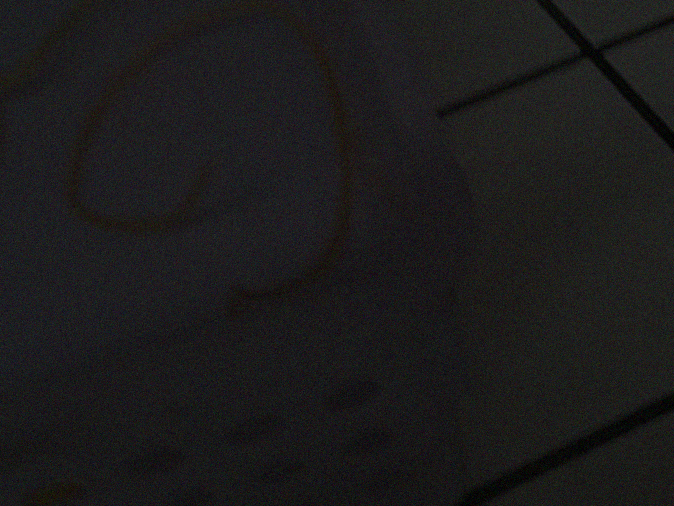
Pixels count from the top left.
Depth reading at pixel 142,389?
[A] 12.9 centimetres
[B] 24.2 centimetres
[A]

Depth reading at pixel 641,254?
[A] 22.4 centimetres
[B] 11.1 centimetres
[A]

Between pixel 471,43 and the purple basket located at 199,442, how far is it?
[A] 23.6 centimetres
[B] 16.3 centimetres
[B]

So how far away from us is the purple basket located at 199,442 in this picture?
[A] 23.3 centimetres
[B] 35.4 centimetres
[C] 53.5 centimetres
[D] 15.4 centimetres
[D]

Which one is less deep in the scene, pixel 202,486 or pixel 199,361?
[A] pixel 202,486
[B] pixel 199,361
[B]

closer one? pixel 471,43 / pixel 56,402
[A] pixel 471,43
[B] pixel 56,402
[B]

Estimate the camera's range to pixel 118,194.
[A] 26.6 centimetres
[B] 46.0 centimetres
[A]

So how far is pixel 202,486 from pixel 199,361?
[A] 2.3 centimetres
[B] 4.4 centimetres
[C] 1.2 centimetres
[B]

